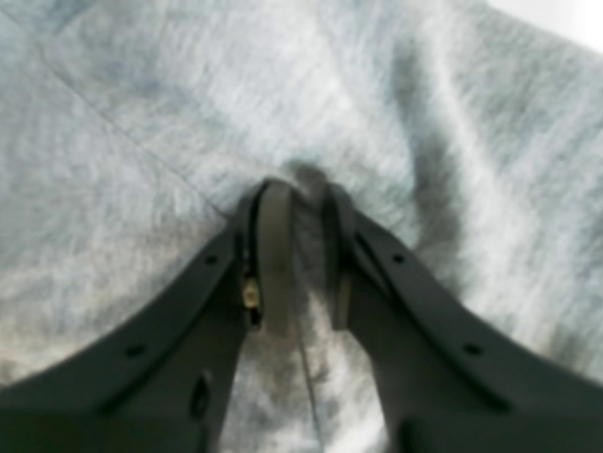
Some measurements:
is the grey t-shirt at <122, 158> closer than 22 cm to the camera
Yes
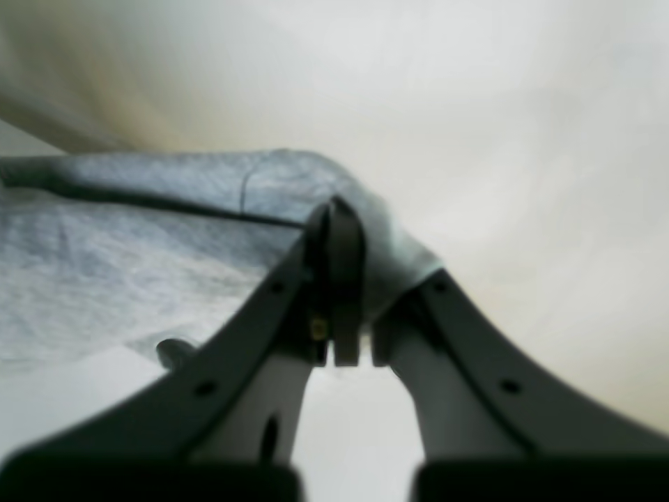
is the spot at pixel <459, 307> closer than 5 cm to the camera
No
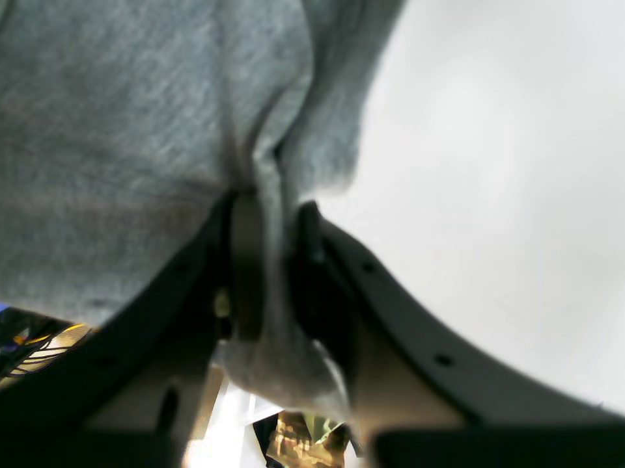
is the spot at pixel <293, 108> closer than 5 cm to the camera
No
